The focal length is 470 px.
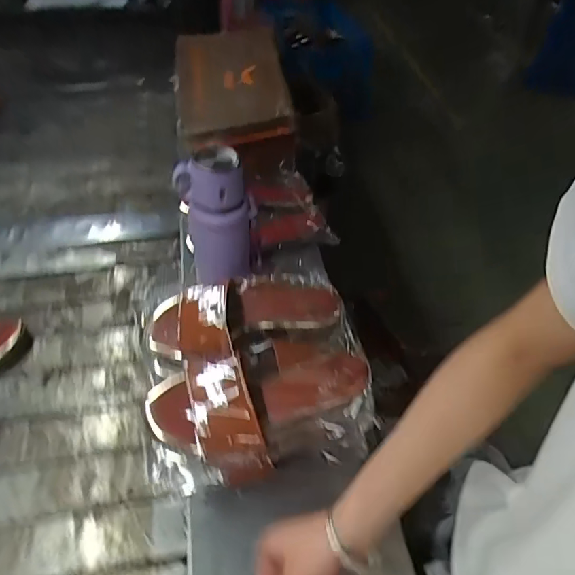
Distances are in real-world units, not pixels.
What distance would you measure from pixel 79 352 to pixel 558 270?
0.637 metres

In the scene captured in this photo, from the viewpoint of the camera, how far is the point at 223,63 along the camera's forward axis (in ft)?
3.318

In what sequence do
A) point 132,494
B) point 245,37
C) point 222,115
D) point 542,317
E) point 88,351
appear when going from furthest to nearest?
point 222,115 > point 245,37 > point 88,351 > point 132,494 > point 542,317

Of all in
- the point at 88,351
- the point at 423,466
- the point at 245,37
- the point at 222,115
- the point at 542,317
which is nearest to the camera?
the point at 542,317

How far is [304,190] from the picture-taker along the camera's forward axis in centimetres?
94.3

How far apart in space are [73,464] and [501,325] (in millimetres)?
529

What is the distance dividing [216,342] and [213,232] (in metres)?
0.163

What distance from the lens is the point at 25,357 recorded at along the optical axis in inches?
27.31

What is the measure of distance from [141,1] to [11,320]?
143.2 centimetres

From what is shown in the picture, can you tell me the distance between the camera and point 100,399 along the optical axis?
0.654 metres

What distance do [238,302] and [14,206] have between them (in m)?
0.628

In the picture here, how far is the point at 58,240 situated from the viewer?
87.3cm

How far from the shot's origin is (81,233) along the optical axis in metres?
0.877

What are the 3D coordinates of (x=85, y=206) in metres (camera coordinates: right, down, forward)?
(-0.416, -0.166, 0.966)

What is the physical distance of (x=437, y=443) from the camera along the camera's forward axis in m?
0.405

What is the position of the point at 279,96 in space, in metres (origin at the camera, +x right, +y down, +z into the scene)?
(-0.019, -0.421, 1.035)

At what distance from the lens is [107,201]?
0.962m

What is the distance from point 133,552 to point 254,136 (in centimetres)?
68.1

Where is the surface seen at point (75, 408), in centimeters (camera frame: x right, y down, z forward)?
(-29.2, 16.7, 64.4)

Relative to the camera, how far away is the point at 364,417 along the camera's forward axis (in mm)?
510

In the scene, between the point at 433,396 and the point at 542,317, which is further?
the point at 433,396

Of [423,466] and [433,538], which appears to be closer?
[423,466]

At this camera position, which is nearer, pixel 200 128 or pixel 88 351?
pixel 88 351
